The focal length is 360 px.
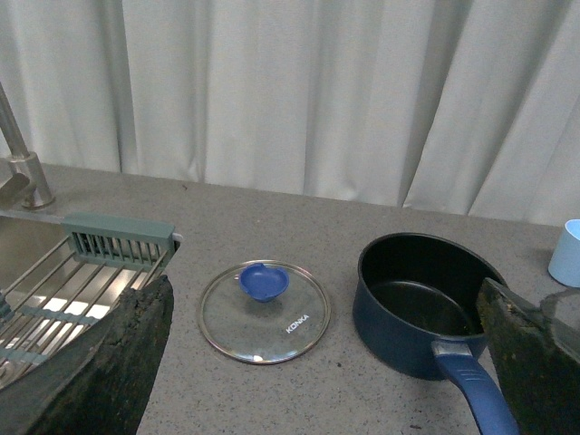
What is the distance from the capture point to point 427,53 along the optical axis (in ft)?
1.858

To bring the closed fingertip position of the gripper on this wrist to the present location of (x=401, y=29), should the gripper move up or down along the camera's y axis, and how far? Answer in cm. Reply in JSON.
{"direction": "up", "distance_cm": 31.0}

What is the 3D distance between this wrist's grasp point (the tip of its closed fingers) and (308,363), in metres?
0.334

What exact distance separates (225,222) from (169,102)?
0.246 meters

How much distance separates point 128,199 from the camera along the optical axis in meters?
0.683

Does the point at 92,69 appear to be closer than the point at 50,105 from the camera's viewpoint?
Yes

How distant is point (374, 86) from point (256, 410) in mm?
501

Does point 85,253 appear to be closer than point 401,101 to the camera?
No

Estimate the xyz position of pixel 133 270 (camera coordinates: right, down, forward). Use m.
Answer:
(-0.266, 0.080, 0.616)

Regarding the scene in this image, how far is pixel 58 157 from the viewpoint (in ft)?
2.539

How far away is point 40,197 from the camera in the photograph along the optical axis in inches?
25.27

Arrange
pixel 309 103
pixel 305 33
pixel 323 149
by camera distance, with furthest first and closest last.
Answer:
1. pixel 323 149
2. pixel 309 103
3. pixel 305 33

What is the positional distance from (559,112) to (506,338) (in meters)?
0.634

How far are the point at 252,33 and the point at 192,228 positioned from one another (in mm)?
335

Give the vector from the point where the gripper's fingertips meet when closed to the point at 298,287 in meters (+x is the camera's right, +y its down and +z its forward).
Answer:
(0.002, 0.071, 0.405)

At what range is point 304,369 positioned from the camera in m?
0.399

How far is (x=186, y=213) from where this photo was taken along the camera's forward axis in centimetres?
65.4

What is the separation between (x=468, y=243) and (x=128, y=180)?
0.664 meters

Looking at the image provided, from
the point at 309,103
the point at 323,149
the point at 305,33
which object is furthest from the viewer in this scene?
the point at 323,149

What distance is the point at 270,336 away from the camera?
43.3 centimetres

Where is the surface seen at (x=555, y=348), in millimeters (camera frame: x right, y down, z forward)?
(54, 25, 73)

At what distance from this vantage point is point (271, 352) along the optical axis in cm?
41.2

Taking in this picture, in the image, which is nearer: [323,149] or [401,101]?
[401,101]

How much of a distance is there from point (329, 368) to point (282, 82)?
0.454 metres

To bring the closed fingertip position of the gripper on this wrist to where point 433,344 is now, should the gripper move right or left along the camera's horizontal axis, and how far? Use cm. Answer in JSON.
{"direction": "right", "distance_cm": 13.0}

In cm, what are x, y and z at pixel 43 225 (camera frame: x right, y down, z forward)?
(-44.4, 0.3, 64.8)

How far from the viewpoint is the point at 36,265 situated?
581mm
